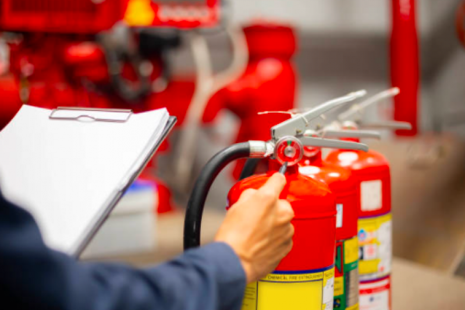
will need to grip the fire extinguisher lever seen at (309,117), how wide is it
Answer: 24 mm
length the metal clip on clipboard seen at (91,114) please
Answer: 119 mm
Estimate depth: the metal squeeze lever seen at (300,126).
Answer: 1080 mm
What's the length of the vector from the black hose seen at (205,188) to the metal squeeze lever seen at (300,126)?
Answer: 174 mm
